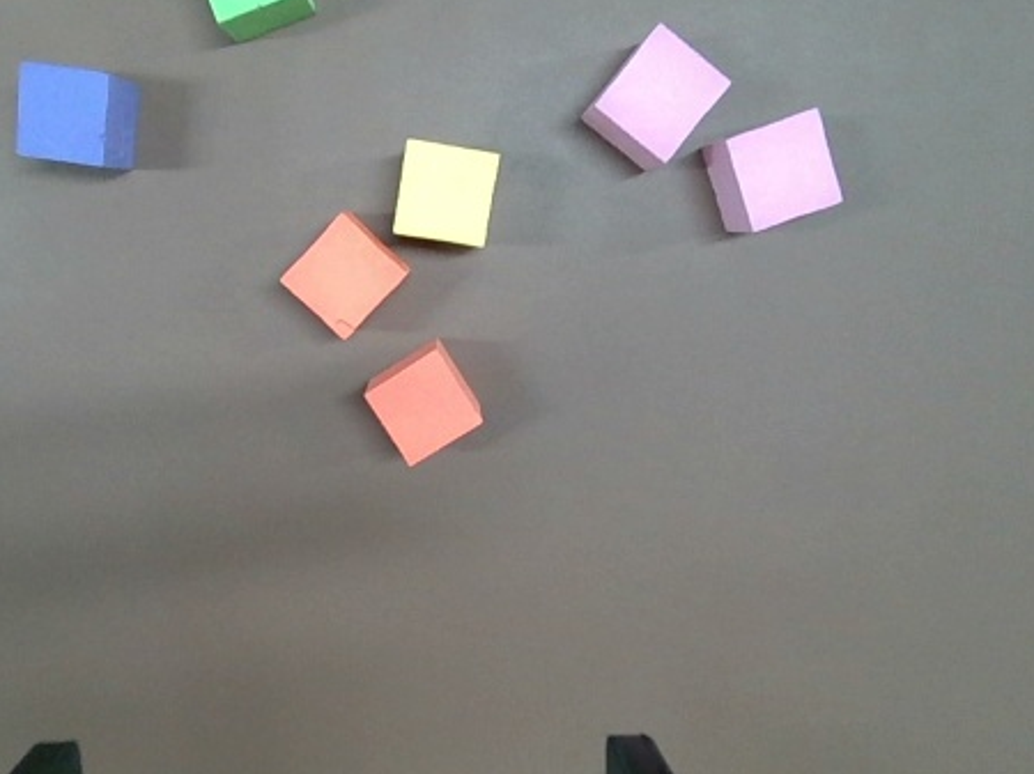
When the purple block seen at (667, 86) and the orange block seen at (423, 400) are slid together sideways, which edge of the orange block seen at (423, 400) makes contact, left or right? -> Right.
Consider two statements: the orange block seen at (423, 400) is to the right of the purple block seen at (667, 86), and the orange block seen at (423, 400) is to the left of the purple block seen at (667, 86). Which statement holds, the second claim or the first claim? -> The second claim.
